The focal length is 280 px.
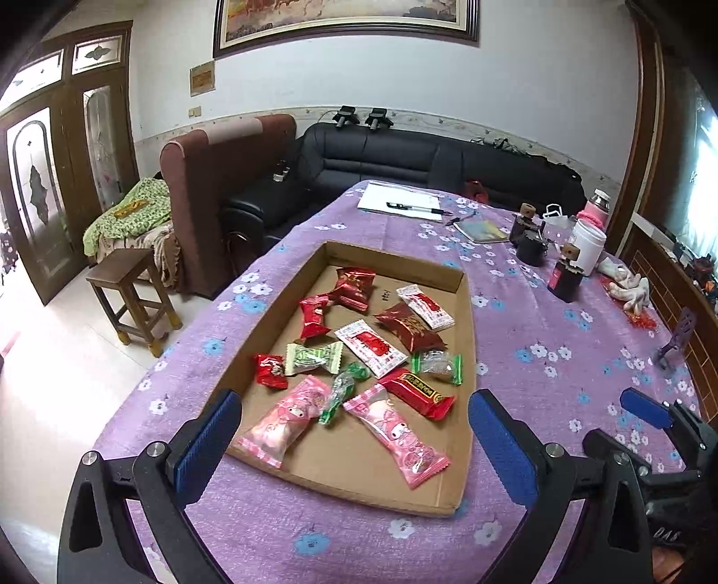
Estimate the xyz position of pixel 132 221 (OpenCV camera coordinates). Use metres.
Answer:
(-1.517, -0.600, 1.349)

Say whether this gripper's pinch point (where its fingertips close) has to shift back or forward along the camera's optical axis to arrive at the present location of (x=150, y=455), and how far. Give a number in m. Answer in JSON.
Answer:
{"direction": "back", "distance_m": 0.074}

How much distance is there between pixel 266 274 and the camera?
367 millimetres

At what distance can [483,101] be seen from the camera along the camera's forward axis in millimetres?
1172

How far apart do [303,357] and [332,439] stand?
81mm

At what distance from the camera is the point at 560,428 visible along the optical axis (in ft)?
0.71

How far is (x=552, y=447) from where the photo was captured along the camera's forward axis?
6.2 cm

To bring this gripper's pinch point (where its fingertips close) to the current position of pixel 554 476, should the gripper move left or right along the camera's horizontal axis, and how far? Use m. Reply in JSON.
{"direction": "right", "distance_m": 0.056}

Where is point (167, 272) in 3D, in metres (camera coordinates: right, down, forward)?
(-1.090, -0.215, 1.328)

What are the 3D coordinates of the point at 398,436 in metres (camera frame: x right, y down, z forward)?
(0.034, 0.099, 0.199)

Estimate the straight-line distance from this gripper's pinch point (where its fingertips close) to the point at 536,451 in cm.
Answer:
8.9

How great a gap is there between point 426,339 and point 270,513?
223 millimetres

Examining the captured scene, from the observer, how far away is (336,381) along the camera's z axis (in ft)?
0.77

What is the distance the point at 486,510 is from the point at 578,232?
1.853ft

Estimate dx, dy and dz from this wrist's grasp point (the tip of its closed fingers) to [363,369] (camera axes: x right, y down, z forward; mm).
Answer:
(9, 21, 123)

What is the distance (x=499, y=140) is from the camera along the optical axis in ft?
4.18

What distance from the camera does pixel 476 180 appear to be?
1.29 m

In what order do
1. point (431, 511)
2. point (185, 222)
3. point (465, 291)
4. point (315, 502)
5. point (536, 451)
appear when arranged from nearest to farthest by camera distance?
point (536, 451) → point (431, 511) → point (315, 502) → point (465, 291) → point (185, 222)

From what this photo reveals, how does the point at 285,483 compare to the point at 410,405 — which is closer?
the point at 285,483

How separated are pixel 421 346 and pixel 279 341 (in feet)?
0.49

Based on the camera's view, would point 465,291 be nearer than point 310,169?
Yes

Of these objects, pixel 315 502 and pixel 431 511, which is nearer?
pixel 431 511

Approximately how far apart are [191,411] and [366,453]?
0.16 metres

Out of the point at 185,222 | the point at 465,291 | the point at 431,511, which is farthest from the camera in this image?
the point at 185,222

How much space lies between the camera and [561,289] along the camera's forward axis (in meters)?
0.37

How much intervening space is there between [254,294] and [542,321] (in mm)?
407

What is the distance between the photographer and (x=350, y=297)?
12.89 inches
